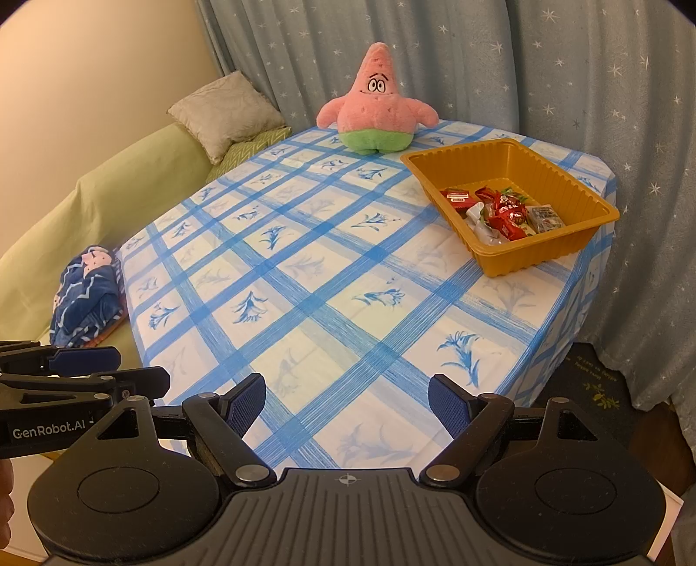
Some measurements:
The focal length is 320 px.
Question: between the heavy grey-blue curtain at (543, 65) and the glossy orange plastic tray at (543, 256) which is further from camera
A. the heavy grey-blue curtain
B. the glossy orange plastic tray
Answer: A

Question: Would the thin tablecloth at (329, 279) be more than 25 cm from the camera in this shot?
A. Yes
B. No
Answer: A

Question: Find how much deeper the surface at (152, 232) is than the plush pink starfish toy at (377, 109) in this image.
A. 11 cm
B. 3 cm
C. 4 cm
D. 7 cm
Answer: A

Question: Given the fleecy dark-blue folded blanket at (88, 300) and the beige damask cushion at (225, 112), return the one farther from the camera.
A. the beige damask cushion
B. the fleecy dark-blue folded blanket
Answer: A

Question: how much deeper in the frame is the surface at (241, 112) than the surface at (184, 306)
A. 55 cm
B. 83 cm
Answer: B

Question: depth of the surface at (227, 221)
A. 28 cm
B. 59 cm
Answer: B

Question: Who is nearer to the camera, the surface at (94, 123) or the surface at (606, 406)?
A. the surface at (94, 123)
B. the surface at (606, 406)
Answer: B

Question: How far back from the lens is the surface at (262, 56)?
A. 113 cm
B. 189 cm
C. 68 cm
D. 314 cm
Answer: A

